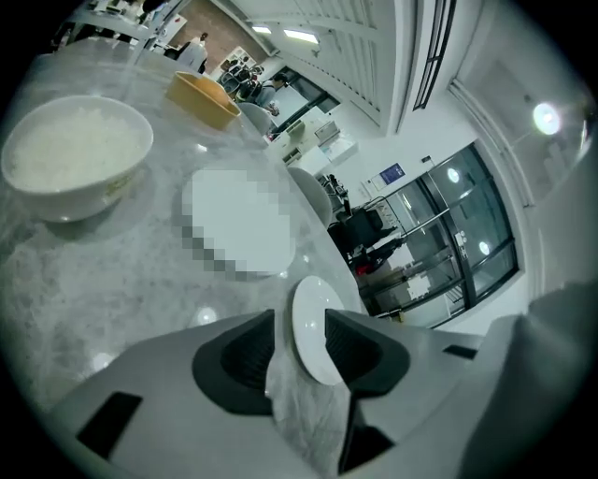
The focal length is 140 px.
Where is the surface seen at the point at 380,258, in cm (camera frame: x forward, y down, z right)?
(231.5, 35.3, 147.5)

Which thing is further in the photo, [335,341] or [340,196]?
[340,196]

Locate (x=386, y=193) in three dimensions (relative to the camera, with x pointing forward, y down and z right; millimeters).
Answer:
(2388, -893, 1687)

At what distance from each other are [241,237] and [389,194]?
301.9 cm

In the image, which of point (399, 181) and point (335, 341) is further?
point (399, 181)

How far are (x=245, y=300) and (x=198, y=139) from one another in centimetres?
23.6

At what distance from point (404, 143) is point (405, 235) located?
6.153 feet

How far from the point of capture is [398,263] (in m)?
2.61

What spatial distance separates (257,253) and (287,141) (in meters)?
3.27

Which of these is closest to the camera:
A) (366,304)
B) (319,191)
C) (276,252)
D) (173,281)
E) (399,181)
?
(173,281)

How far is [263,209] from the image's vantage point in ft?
0.64

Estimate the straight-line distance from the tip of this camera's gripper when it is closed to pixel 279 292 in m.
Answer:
0.05

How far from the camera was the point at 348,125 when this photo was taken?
2.46 metres

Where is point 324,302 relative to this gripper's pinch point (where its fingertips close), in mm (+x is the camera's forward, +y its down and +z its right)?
(95, 45, 32)

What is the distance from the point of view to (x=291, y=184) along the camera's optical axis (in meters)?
0.41

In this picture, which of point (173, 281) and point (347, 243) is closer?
point (173, 281)

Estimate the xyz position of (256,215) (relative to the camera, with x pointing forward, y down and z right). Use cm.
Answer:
(17.5, -3.0, -5.5)

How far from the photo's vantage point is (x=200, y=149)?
155 mm

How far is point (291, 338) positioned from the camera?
128mm

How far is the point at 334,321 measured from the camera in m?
0.08

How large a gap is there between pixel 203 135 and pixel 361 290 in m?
3.49

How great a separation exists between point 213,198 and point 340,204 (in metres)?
2.71

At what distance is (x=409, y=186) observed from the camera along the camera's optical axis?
2.38 m

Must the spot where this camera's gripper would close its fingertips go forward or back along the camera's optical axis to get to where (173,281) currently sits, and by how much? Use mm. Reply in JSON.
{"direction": "back", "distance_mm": 36}

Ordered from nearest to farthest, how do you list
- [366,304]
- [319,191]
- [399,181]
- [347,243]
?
1. [319,191]
2. [347,243]
3. [399,181]
4. [366,304]

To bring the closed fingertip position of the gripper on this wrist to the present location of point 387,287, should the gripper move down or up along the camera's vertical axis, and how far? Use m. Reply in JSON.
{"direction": "down", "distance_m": 1.030}

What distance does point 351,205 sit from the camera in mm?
2671
